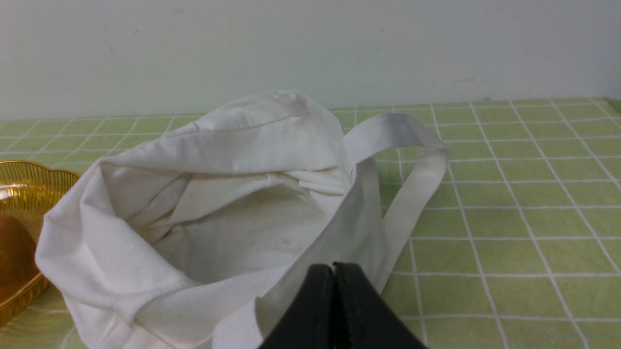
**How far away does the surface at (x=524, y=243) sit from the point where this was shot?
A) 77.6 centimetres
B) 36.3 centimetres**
B)

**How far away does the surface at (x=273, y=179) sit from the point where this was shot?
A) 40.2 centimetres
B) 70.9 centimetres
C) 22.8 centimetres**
A)

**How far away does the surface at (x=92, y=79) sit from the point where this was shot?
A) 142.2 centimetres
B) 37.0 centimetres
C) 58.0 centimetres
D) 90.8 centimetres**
C)

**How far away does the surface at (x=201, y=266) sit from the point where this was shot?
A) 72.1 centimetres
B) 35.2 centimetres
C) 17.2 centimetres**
B)

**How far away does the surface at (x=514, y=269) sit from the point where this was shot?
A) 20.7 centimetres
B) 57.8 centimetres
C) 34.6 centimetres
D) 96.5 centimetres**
C)

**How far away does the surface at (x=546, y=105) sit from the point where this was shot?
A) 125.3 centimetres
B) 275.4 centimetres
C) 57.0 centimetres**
C)

